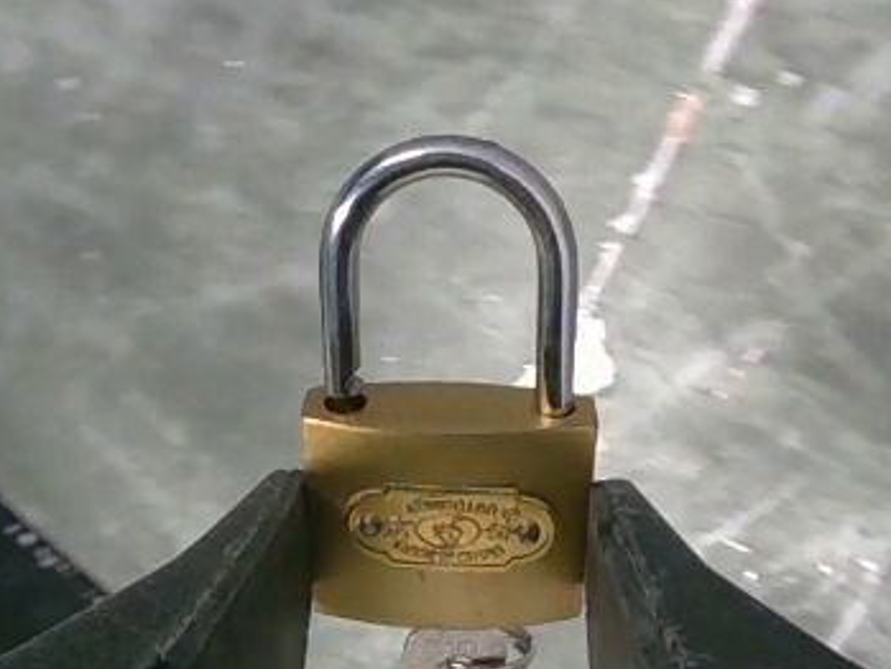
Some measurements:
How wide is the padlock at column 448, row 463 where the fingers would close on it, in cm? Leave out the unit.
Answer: 3.1
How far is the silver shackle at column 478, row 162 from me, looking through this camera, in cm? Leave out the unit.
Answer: 12.6
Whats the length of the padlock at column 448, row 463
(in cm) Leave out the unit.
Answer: 6.2
